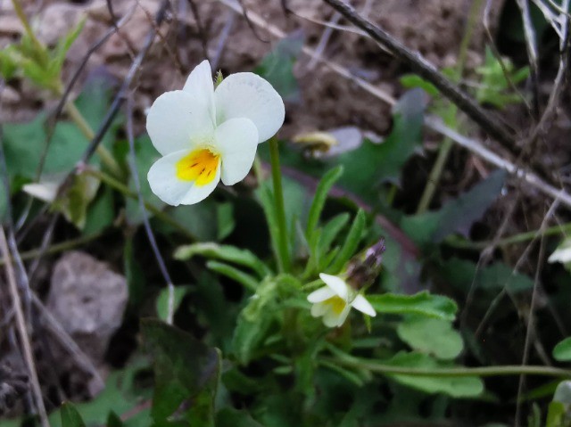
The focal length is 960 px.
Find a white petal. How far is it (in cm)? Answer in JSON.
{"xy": [175, 184], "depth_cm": 13.1}
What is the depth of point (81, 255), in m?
0.185
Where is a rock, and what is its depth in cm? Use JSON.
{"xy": [87, 301], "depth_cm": 17.9}
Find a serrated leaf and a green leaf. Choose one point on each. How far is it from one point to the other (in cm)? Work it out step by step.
Serrated leaf: pixel (434, 381), depth ≈ 15.5 cm
Green leaf: pixel (370, 153), depth ≈ 18.4 cm
Gap across the image ≈ 3.9 cm
Depth gap = 18.4 - 15.5 = 2.9 cm
Straight-line distance = sqrt(gap across the image^2 + depth gap^2) = sqrt(3.9^2 + 2.9^2) = 4.9 cm
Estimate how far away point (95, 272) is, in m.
0.183
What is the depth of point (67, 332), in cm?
17.7
